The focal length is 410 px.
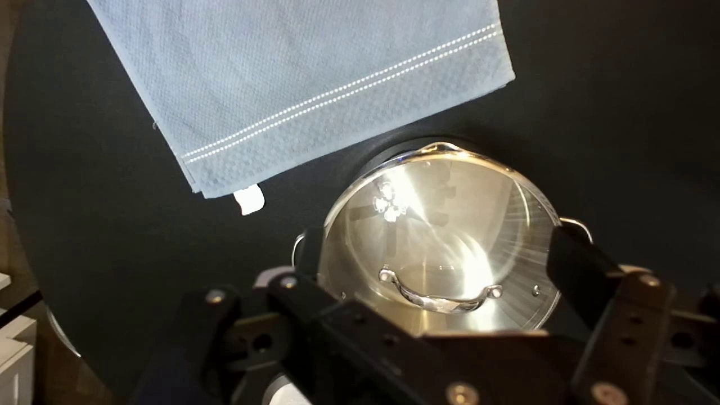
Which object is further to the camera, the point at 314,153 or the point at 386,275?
the point at 386,275

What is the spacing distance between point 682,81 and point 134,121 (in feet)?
2.125

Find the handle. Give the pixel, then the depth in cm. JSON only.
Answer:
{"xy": [441, 302], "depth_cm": 57.4}

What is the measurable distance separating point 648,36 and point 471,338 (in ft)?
1.593

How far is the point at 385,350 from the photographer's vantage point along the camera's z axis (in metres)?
0.083

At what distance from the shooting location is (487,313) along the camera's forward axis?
21.57 inches

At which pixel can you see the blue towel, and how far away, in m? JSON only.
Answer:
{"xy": [337, 73], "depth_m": 0.479}

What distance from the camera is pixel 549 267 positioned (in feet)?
0.535

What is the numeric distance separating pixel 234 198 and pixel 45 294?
375mm

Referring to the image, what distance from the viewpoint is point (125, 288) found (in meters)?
0.632

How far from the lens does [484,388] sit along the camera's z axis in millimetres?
73

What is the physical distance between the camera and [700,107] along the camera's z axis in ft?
1.495

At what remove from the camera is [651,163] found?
48.3 cm

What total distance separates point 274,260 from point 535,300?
0.343 meters

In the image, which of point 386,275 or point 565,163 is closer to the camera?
point 565,163

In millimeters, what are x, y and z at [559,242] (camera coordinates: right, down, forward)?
(73, 15, 153)

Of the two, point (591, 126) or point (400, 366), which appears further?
point (591, 126)

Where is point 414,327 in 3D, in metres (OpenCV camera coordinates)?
(0.072, 0.171, 0.567)

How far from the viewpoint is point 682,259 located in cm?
52.0
